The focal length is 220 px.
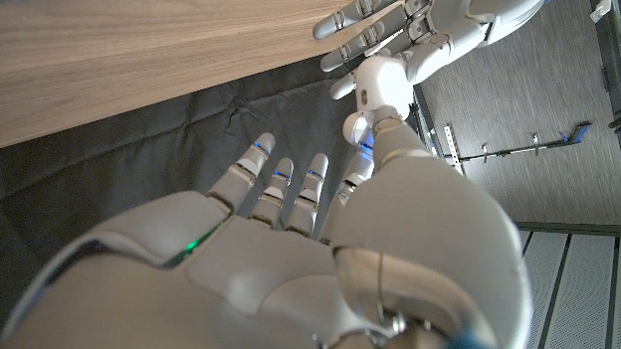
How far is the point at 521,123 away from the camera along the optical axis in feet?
4.897

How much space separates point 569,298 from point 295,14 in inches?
75.17

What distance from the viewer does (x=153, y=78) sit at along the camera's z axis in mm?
352

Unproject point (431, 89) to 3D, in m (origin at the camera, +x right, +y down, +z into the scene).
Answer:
(0.985, -0.631, 1.811)

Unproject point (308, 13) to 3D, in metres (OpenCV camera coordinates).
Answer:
(-0.004, -0.264, 0.404)

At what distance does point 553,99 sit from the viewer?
4.401 ft

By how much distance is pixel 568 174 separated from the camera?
1438 millimetres

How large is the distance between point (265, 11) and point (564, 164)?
205.1 centimetres

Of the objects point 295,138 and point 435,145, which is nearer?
point 295,138

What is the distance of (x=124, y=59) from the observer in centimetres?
28.5

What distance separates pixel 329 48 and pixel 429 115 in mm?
1583

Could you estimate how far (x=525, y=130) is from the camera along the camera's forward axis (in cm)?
149.4

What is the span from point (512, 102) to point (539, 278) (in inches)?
42.08

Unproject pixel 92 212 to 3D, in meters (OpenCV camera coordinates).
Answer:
(-0.363, 0.059, 0.370)

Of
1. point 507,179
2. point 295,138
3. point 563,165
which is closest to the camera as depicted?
point 295,138

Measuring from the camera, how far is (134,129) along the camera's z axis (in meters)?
0.411

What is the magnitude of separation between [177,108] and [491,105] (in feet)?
6.358

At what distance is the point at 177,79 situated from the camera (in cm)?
38.8

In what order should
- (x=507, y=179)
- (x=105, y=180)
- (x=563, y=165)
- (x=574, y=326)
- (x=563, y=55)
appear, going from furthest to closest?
(x=507, y=179), (x=563, y=165), (x=563, y=55), (x=574, y=326), (x=105, y=180)

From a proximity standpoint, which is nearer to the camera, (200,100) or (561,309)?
(200,100)

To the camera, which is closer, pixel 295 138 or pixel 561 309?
pixel 295 138

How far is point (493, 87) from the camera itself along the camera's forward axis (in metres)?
1.523

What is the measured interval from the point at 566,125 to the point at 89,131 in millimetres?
2183
